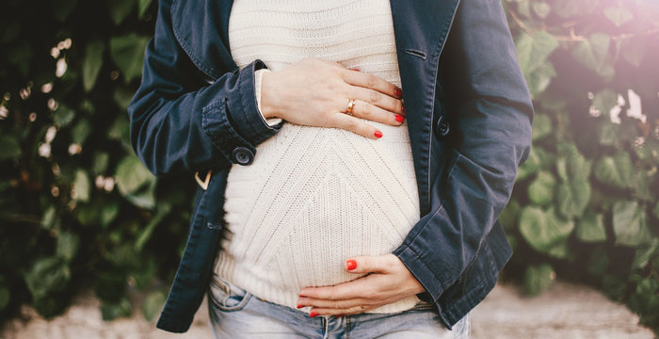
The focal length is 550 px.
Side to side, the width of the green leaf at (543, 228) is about 7.8 cm.
